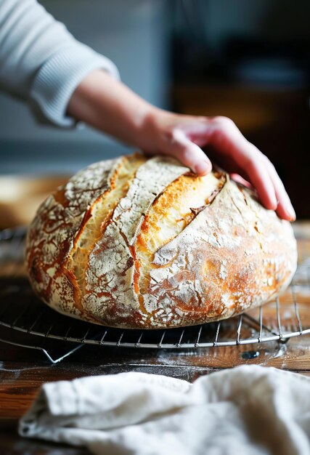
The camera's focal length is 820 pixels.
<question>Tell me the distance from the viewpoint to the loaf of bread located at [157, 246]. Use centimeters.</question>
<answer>72.1 cm.</answer>
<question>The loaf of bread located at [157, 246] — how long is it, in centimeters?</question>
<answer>24.0 cm.</answer>
